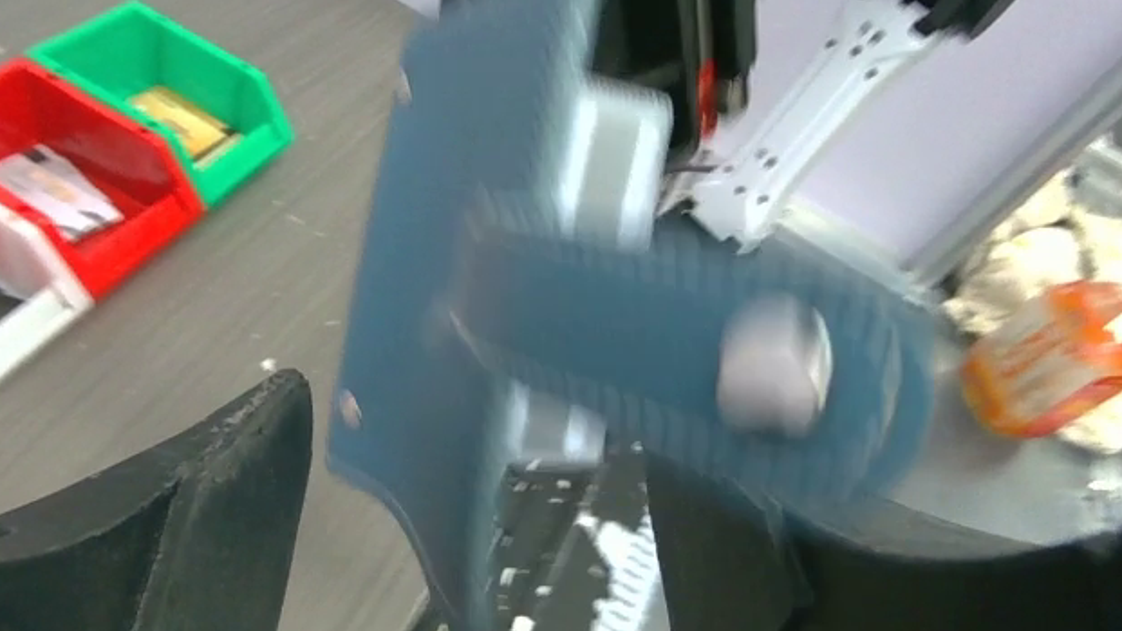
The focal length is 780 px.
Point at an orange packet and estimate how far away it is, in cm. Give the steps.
Pixel: (1068, 353)
Opposite edges: (1029, 302), (1092, 407)
Size in pixels = sqrt((1092 - 1029)^2 + (407 - 302)^2) = 122 px
Real size ≈ 10.7 cm
Distance = focal length * real size / size in pixels = 780 * 10.7 / 122 = 68.4 cm
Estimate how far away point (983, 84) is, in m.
0.749
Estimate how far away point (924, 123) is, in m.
0.795
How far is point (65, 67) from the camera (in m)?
0.645
